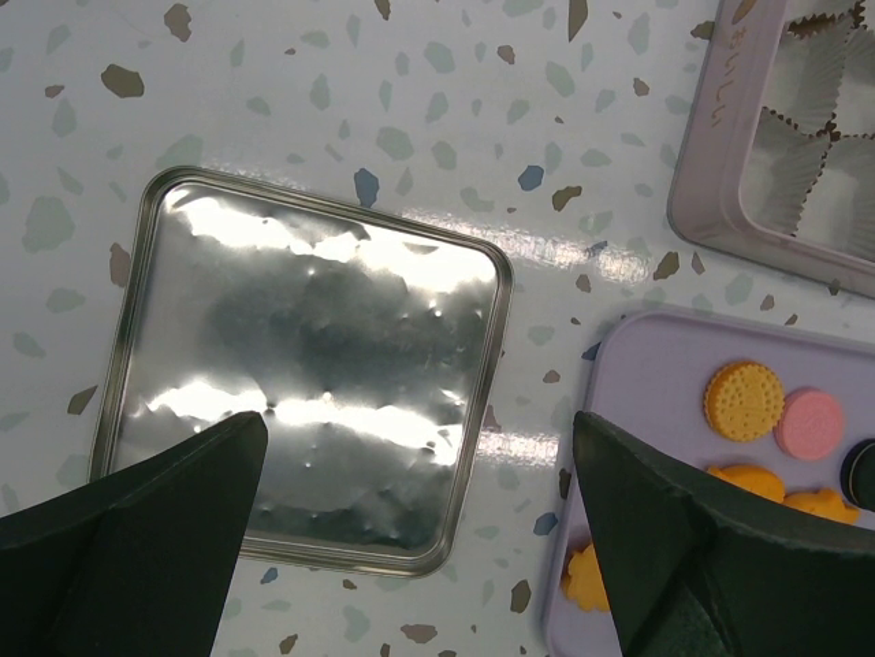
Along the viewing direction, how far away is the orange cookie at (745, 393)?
Roughly 30.9 cm.

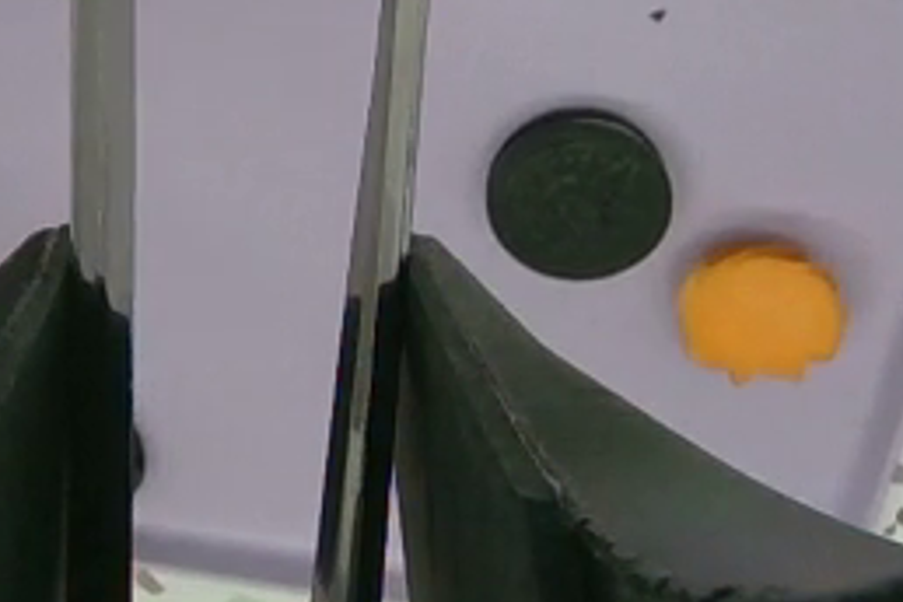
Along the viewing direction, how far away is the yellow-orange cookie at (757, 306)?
Roughly 34.9 cm.

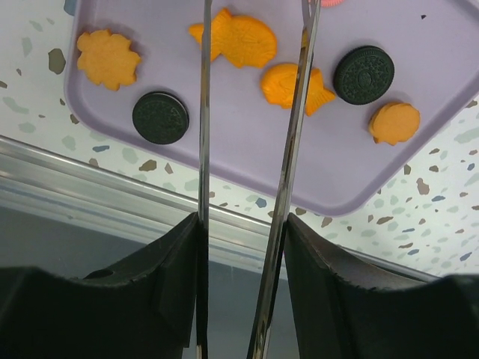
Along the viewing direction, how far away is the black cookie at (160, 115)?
Roughly 24.3 cm.

